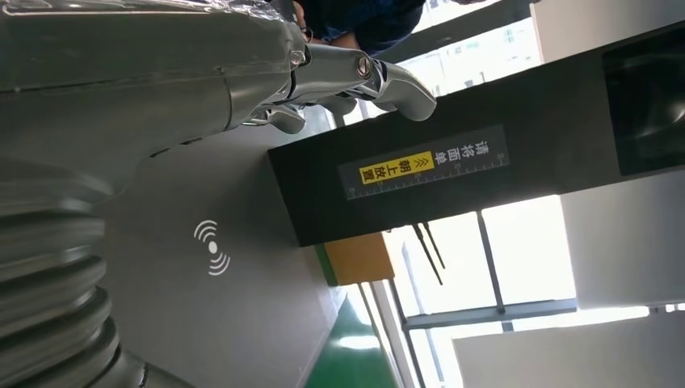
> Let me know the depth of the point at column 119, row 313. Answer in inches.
8.8
